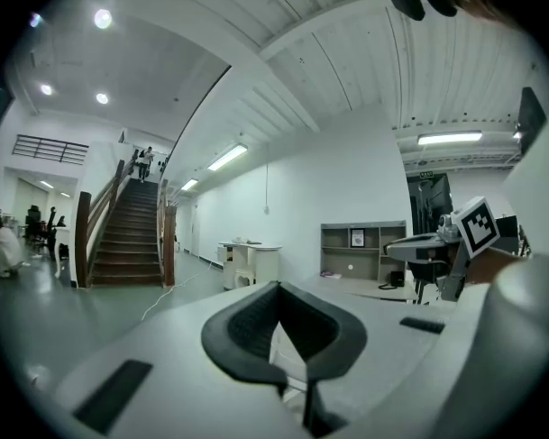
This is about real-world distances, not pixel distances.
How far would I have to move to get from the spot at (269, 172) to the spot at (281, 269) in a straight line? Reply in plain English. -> Roughly 1.67 meters in a straight line.
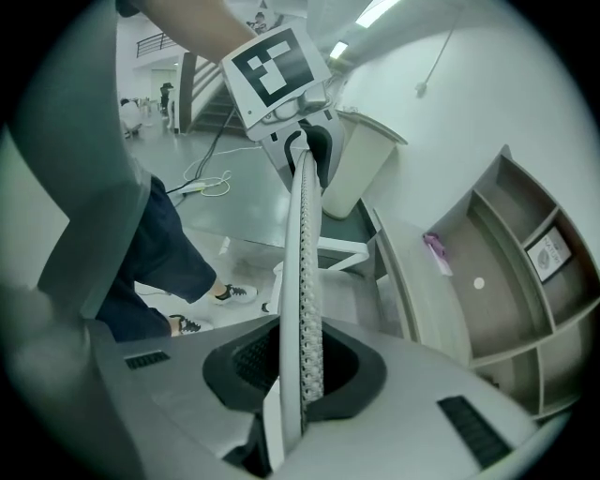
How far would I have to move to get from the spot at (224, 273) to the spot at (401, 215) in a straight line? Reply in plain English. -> Roughly 1.33 meters in a straight line.
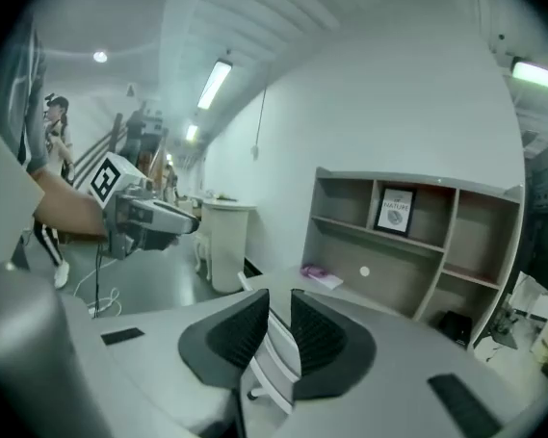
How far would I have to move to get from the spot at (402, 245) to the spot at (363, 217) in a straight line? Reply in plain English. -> Roughly 0.23 meters in a straight line.
